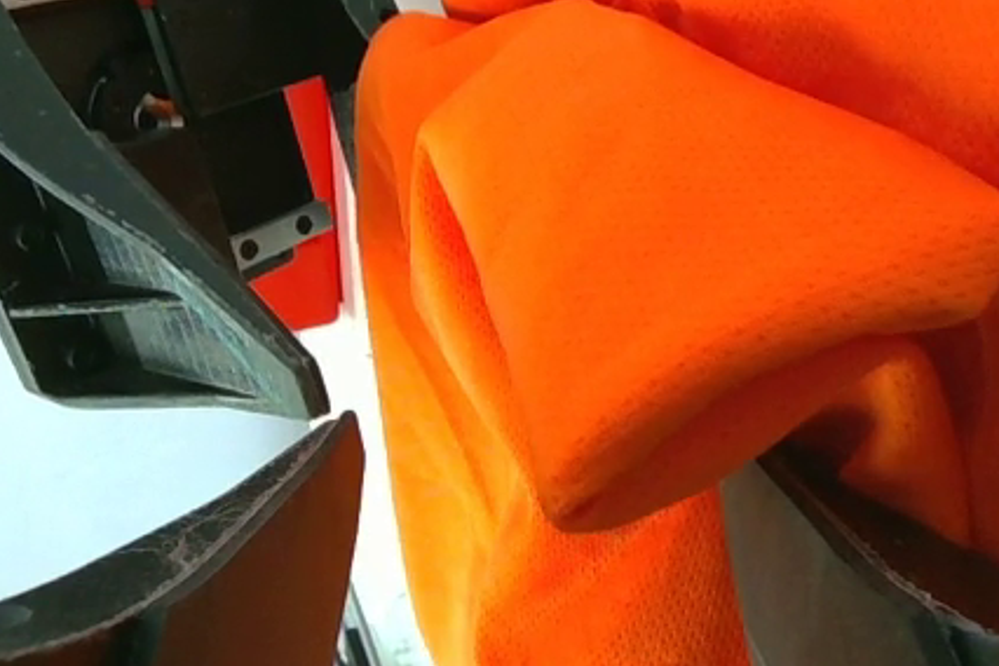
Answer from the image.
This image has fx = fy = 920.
depth reading for the cloth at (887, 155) (mm) = 97
left or right from the gripper to the cloth = right
